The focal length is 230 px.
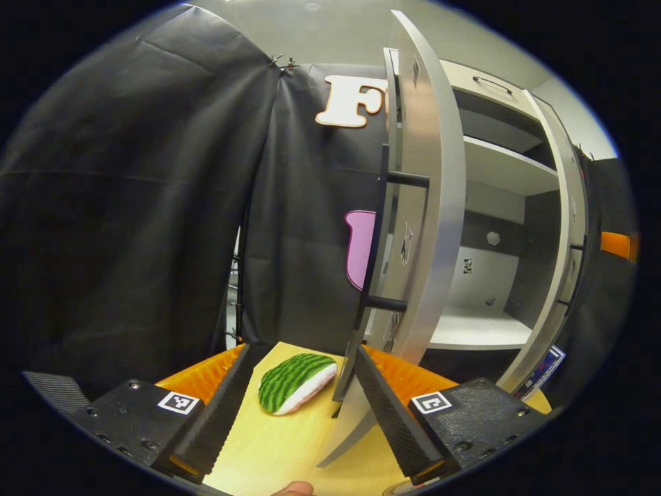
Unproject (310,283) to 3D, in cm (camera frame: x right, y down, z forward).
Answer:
(-6.4, 13.1, 71.1)

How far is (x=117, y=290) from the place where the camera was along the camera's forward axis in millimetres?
260

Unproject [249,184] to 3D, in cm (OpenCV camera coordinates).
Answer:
(-24.0, -22.1, 61.1)

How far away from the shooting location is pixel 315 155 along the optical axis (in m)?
0.658

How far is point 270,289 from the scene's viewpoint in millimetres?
719

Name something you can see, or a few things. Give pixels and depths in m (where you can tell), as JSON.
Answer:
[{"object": "cabinet", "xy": [487, 332], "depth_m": 0.388}, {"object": "wooden table", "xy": [272, 450]}, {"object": "green striped coaster", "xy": [297, 382], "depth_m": 0.417}]

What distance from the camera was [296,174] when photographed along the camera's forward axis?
2.222 ft

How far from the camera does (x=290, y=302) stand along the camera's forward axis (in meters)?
0.734

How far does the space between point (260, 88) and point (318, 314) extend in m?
0.908

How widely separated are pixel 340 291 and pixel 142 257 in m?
0.562

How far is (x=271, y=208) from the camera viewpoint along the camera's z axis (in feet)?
2.228

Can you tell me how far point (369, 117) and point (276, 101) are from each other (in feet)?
1.161

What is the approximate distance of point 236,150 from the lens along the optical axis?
1.706ft

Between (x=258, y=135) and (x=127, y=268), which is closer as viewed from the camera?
(x=127, y=268)

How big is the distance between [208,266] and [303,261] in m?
0.299

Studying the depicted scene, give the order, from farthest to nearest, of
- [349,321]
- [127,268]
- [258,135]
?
1. [349,321]
2. [258,135]
3. [127,268]

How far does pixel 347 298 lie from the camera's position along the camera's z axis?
0.690m

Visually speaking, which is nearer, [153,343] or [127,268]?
[127,268]
